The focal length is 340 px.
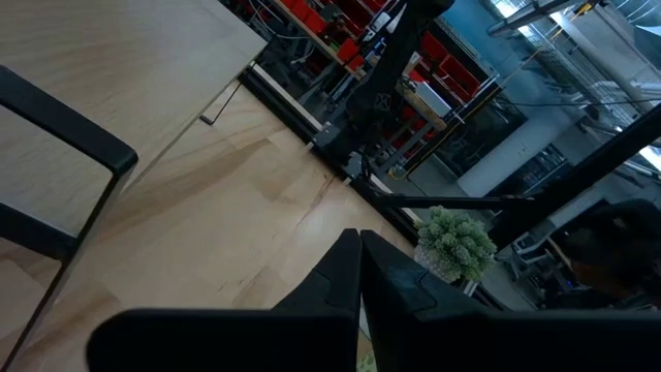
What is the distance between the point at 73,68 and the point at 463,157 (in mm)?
4312

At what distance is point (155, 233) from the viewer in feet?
0.989

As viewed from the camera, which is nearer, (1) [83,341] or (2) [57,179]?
(2) [57,179]

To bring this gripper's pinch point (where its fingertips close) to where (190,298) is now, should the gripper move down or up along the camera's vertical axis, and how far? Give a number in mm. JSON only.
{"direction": "down", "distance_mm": 73}

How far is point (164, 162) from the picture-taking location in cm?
37.2

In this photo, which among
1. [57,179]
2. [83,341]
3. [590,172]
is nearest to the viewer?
[57,179]

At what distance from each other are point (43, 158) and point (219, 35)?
0.859ft

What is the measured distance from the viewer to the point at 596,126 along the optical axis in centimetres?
364.1

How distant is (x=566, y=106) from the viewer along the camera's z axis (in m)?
3.701

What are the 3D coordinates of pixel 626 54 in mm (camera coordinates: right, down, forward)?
(2882, -1327, 3250)

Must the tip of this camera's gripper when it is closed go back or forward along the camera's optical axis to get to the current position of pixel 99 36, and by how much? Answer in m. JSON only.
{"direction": "forward", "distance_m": 0.073}

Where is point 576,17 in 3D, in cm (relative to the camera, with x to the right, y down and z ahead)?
(246.2, -174.0, 333.6)

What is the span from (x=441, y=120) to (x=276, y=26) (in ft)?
6.453

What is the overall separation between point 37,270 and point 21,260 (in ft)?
0.036

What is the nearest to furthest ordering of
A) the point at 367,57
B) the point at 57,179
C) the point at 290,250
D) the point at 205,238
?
1. the point at 57,179
2. the point at 205,238
3. the point at 290,250
4. the point at 367,57

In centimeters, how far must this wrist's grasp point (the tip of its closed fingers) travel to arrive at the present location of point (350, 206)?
54.9

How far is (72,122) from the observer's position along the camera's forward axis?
0.082m

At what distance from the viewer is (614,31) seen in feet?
10.687

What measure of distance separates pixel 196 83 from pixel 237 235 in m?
0.194

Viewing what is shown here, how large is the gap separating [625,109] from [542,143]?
82.5cm

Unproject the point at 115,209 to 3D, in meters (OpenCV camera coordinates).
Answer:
(-0.189, 0.017, 0.288)

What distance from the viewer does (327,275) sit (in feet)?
0.234

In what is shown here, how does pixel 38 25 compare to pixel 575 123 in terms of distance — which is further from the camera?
pixel 575 123

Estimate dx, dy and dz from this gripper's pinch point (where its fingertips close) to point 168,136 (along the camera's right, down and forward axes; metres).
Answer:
(-0.091, -0.045, 0.055)

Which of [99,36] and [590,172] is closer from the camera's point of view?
[99,36]

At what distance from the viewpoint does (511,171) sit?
3950 millimetres

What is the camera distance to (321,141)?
2.376 ft
